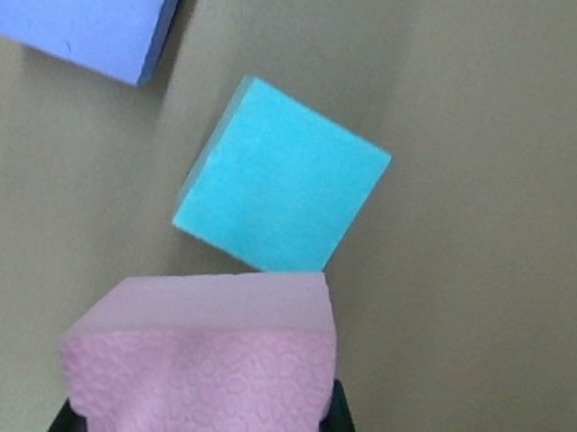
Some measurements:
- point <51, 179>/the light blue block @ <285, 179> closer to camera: the light blue block @ <285, 179>
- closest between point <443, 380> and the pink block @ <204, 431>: the pink block @ <204, 431>
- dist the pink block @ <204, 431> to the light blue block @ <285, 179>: 113 millimeters
